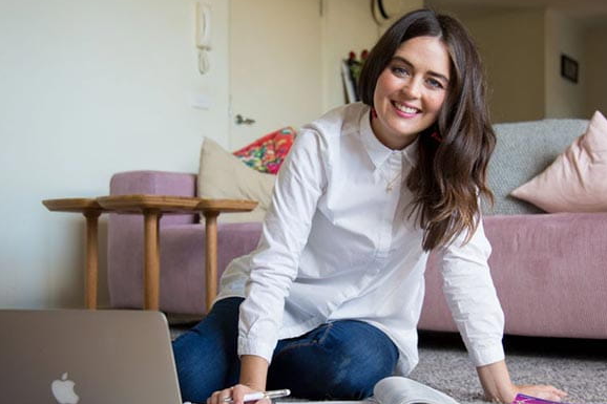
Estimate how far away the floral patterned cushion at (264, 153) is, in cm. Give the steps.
Edge pixels: (242, 161), (296, 132)
Physical size ≈ 27.1 cm
Size in pixels = √((296 − 242)² + (161 − 132)²) = 61 px
Focal length ≈ 800 px
Distance from the camera = focal length × physical size / size in pixels = 800 × 27.1 / 61 = 355.4 cm
